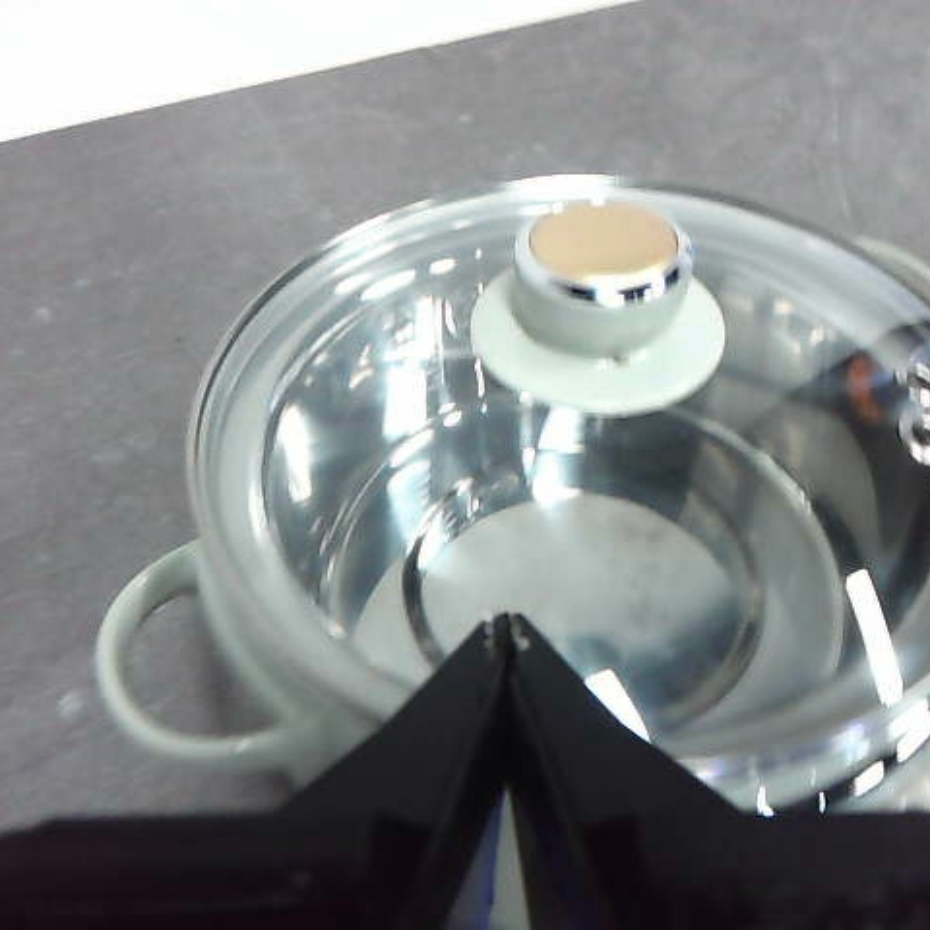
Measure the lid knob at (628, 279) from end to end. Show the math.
Physical size ≈ 4.3 cm
Endpoints: (518, 279), (688, 279)
Size in the image = 688 − 518 = 170 px
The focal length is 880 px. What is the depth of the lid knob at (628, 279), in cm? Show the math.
Depth = focal length × physical size ÷ size in the image = 880 × 4.3 ÷ 170 = 22.3 cm
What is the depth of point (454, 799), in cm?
8.4
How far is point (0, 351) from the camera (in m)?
0.498
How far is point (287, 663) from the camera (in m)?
0.209
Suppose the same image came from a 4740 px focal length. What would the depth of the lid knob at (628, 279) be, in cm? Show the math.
Depth = focal length × physical size ÷ size in the image = 4740 × 4.3 ÷ 170 = 119.9 cm
